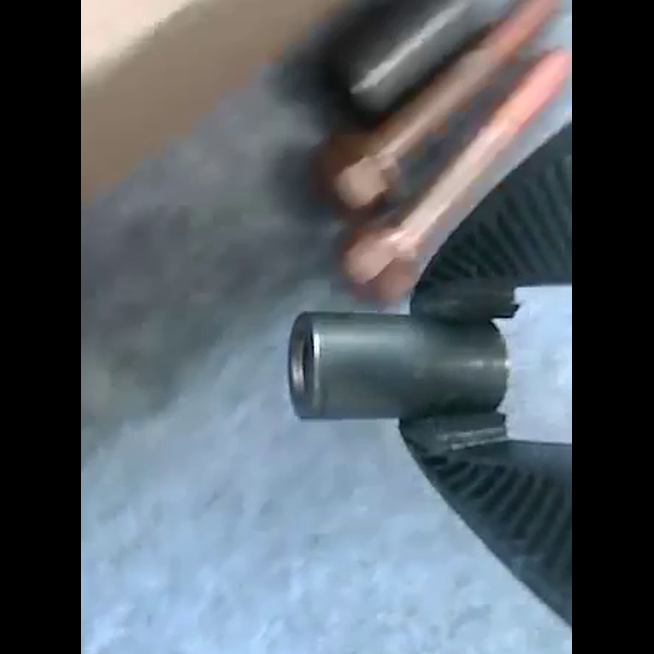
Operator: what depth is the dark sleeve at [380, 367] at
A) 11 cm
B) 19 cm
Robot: A
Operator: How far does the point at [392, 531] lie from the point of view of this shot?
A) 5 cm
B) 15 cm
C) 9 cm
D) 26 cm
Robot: B
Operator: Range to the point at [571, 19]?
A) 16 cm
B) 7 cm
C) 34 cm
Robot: A
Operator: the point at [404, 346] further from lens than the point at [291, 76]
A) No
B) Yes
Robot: A
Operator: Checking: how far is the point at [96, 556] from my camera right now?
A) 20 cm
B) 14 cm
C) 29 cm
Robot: B
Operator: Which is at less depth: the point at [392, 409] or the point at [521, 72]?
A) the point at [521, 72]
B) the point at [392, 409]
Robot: B
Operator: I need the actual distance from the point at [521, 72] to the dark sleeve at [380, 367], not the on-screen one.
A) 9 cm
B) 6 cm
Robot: A
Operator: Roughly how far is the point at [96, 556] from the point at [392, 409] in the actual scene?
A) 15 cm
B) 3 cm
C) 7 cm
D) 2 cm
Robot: C
